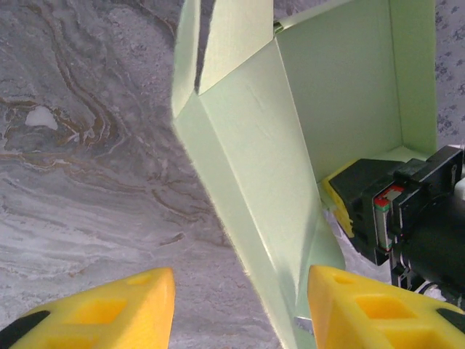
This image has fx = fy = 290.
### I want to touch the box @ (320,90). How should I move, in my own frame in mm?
63 mm to the right, 35 mm up, 161 mm forward

